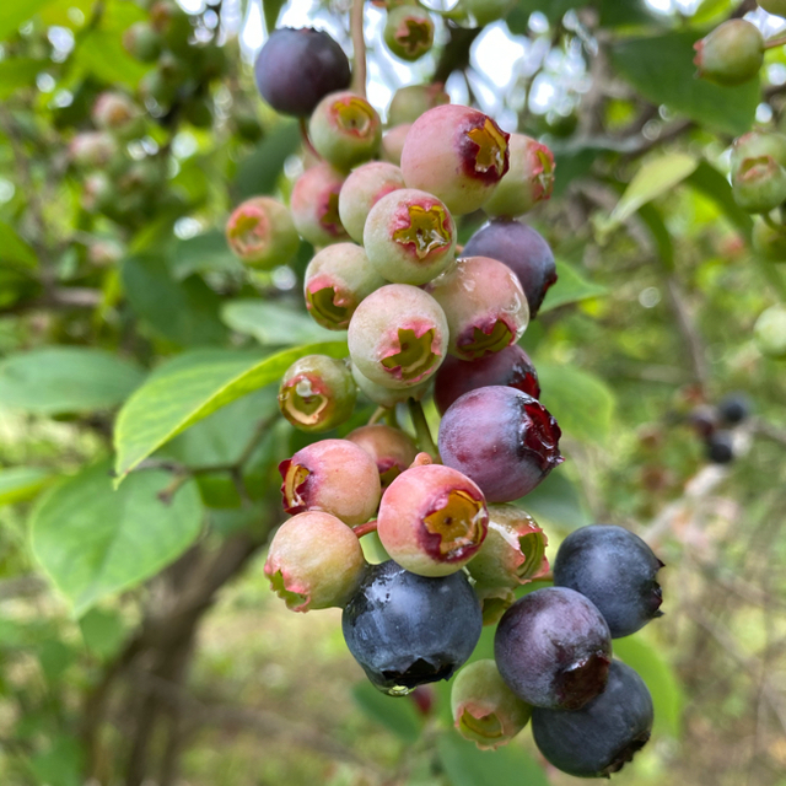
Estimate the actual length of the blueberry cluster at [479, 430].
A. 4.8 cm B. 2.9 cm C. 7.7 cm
C
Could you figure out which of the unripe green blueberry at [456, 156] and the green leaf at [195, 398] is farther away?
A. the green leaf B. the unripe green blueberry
A
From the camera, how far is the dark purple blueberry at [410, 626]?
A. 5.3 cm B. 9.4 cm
B
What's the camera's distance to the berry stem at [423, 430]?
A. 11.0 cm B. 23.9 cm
A
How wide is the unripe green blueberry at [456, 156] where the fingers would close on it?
1.1 cm
